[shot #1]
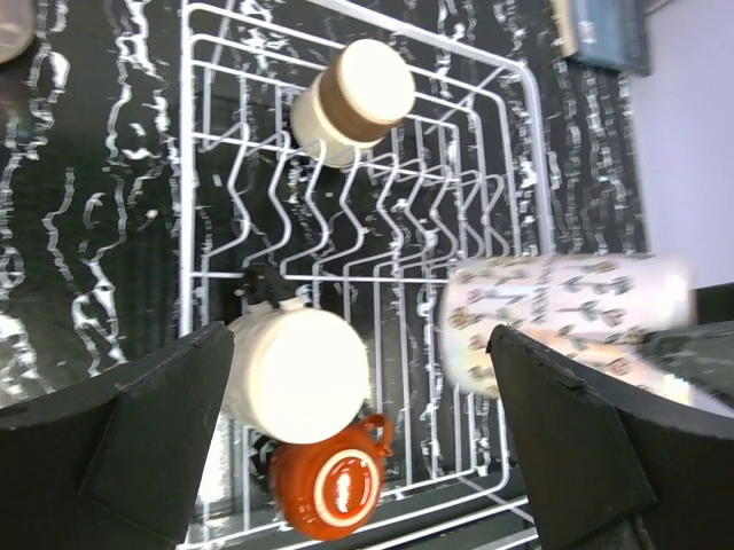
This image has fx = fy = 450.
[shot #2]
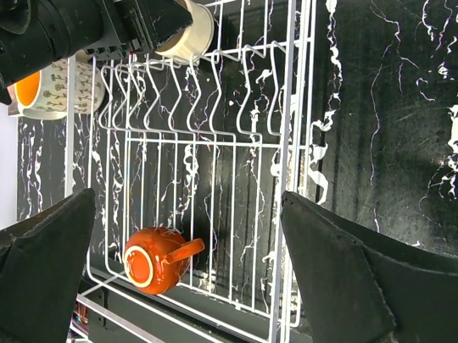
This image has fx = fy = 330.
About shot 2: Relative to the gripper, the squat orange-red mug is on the left.
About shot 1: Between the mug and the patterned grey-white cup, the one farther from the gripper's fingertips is the mug.
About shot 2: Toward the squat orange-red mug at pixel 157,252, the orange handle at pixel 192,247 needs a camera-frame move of 4.2 cm to the left, 0.6 cm down and 0.0 cm back.
